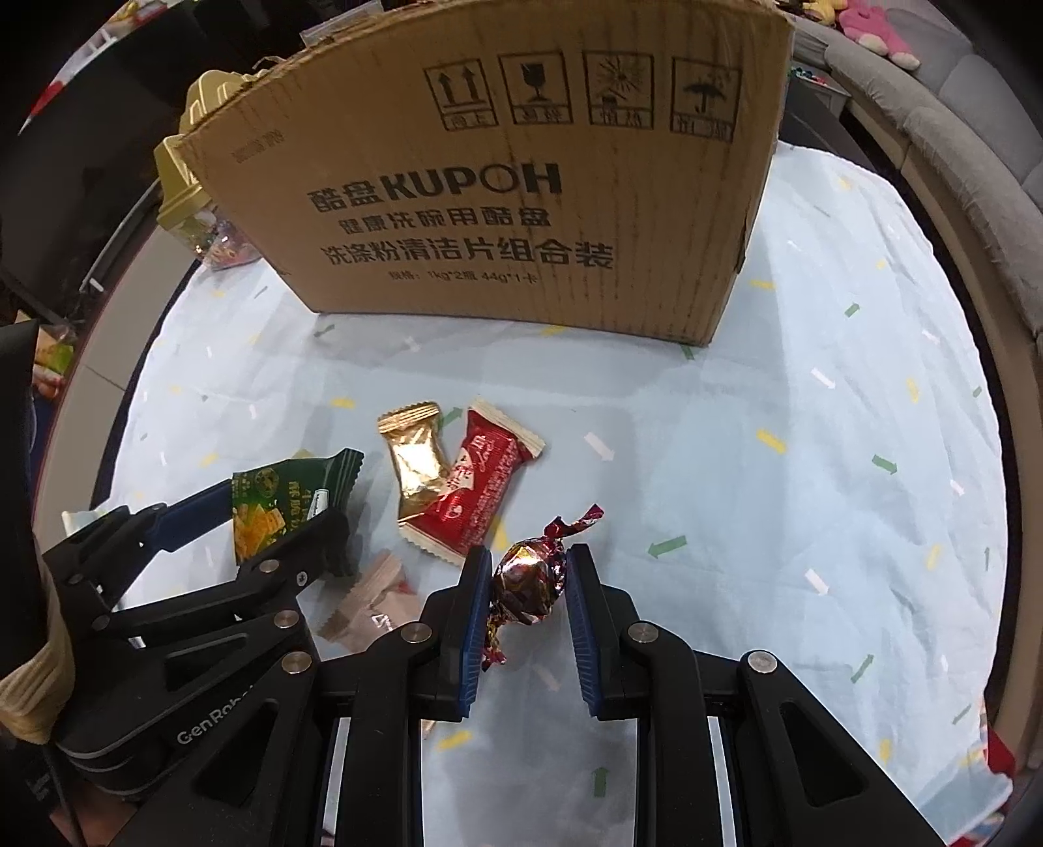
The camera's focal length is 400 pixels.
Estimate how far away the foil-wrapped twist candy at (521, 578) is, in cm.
11.4
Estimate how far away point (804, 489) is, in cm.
14.2
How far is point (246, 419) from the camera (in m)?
0.209
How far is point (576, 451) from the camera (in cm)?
16.6
